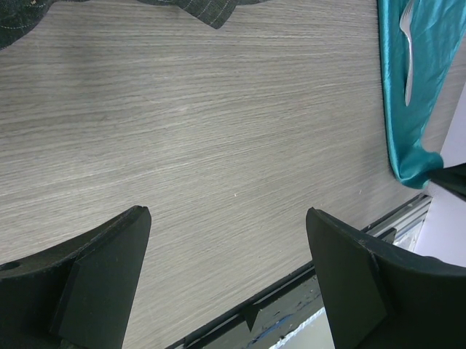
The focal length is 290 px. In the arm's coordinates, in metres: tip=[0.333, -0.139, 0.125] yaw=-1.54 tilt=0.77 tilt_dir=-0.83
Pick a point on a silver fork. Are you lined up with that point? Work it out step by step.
Silver fork: pixel (405, 22)
Going straight down, the gripper lands at: (146, 155)
Offset right in the picture ≈ 0.372 m
Offset up in the picture ≈ 0.119 m
Picture right, in the arm's axes = (cos(yaw), sin(yaw)) = (cos(-1.54), sin(-1.54)) = (0.031, -1.000)
Picture up, in the arm's axes = (-sin(yaw), cos(yaw)) = (1.000, 0.031)
Move = offset right * picture right + offset up * picture up = 0.372 * (0.031, -1.000) + 0.119 * (1.000, 0.031) = (0.131, -0.368) m
Goal = tip + move = (0.333, -0.139) + (0.131, -0.368) = (0.464, -0.507) m
Length of the move = sqrt(0.131^2 + (-0.368)^2) = 0.391 m
Lined up (within 0.02 m)? 0.391 >= 0.02, so no
